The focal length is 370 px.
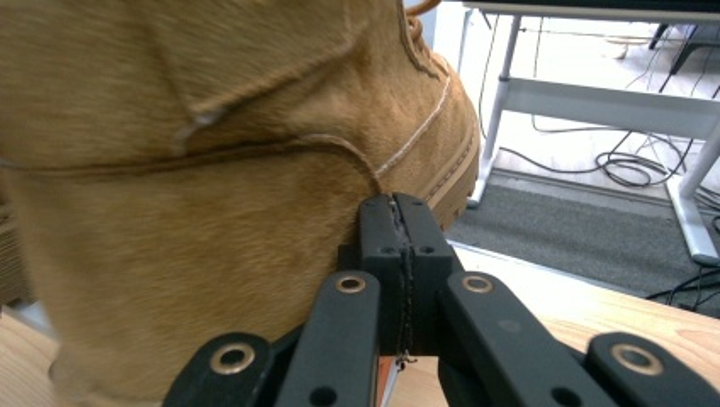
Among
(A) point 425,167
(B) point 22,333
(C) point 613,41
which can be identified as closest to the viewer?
(A) point 425,167

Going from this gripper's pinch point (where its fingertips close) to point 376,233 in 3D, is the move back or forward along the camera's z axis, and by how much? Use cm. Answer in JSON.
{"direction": "back", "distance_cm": 2.4}

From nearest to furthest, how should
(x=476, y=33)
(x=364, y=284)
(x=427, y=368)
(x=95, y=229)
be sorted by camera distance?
(x=364, y=284), (x=95, y=229), (x=427, y=368), (x=476, y=33)

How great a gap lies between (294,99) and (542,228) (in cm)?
141.6

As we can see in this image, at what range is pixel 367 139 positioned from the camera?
13.1cm

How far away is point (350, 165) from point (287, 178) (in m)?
0.02

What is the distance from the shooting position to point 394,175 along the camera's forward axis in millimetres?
145

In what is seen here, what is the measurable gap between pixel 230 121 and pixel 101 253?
5.1 cm

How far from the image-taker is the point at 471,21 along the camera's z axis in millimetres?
2072

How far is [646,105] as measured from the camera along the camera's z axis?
132.2cm

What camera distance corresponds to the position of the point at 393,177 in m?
0.14

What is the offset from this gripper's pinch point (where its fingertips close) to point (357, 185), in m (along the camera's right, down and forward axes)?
(-0.009, -0.012, 0.005)

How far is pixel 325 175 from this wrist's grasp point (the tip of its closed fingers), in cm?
2.6

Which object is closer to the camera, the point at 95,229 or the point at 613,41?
the point at 95,229

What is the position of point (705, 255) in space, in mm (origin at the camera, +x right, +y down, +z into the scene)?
(1105, 168, 1171)

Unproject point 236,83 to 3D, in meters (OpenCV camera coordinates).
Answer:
(-0.032, -0.031, 0.097)

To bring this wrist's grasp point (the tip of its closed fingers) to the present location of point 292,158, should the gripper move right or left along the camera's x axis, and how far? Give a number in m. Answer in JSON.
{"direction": "left", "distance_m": 0.029}

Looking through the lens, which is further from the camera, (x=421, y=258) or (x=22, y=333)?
(x=22, y=333)

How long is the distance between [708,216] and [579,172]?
451 millimetres

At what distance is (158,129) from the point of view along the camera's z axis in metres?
0.09

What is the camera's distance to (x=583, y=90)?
4.503ft

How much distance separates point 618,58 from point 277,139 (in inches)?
129.16

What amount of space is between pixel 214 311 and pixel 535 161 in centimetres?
178.4

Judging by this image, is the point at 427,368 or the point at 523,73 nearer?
the point at 427,368

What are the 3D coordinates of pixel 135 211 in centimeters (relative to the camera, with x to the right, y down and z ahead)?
(-6.0, 0.2, 9.8)

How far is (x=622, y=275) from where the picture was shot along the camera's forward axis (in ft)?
3.82

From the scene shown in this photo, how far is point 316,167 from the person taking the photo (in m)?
0.12
